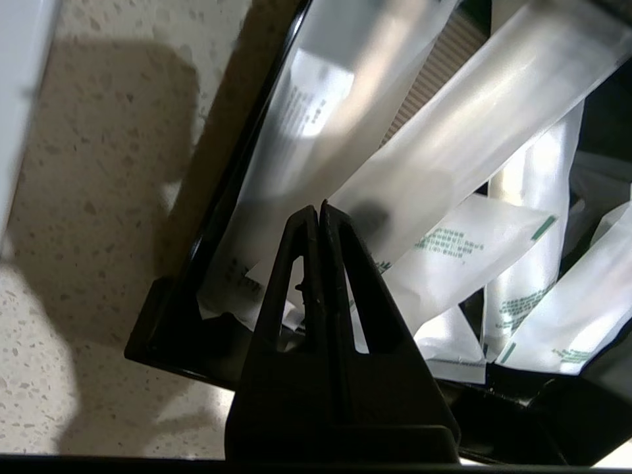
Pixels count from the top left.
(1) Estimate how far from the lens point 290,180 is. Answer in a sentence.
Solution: From the viewpoint of this photo, point 290,180 is 14.1 cm away.
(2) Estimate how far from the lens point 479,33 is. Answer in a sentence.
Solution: Measured from the camera, point 479,33 is 13.7 cm away.
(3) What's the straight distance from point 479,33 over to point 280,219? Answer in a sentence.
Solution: The vector from point 479,33 to point 280,219 has a length of 8.6 cm.
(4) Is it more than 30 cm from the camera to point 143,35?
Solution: no
